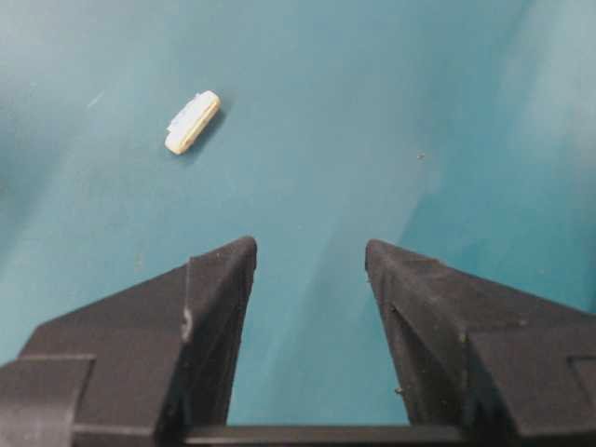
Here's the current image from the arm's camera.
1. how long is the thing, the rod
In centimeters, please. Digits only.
2.6
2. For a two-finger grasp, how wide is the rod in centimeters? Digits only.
1.1
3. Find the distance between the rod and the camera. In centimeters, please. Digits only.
20.8
